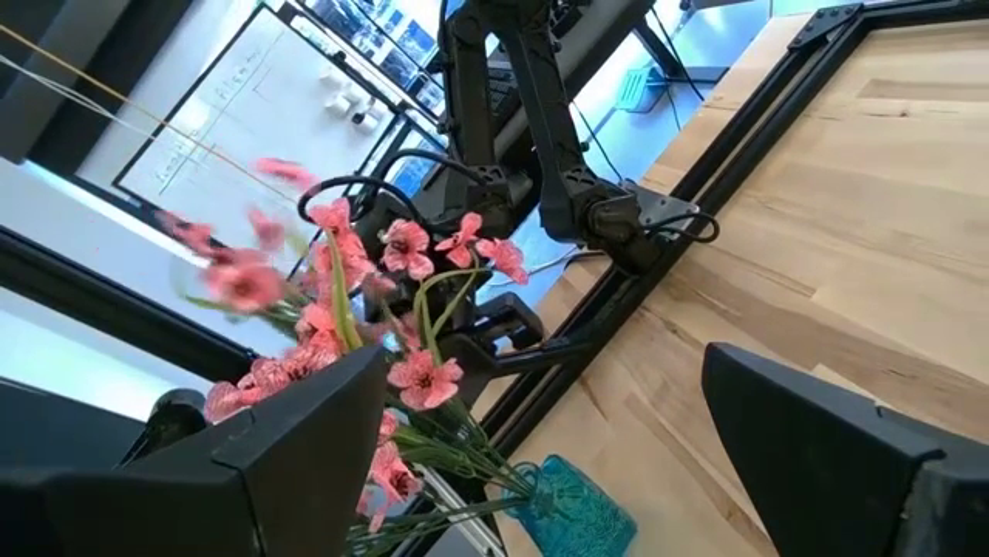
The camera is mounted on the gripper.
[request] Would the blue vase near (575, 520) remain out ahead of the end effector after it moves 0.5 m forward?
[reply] nope
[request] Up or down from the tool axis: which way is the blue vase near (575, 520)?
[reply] down
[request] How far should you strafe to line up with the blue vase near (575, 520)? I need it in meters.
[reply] right 0.048
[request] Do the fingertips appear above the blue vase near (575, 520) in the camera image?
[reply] yep
